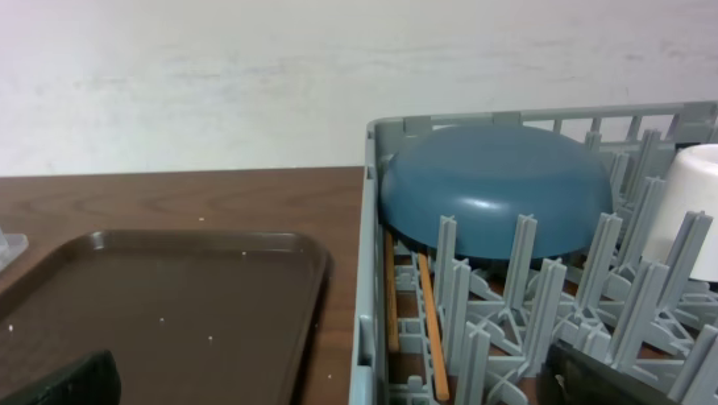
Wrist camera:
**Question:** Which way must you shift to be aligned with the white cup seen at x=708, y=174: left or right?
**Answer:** right

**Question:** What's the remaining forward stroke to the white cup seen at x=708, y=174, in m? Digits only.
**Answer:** 0.212

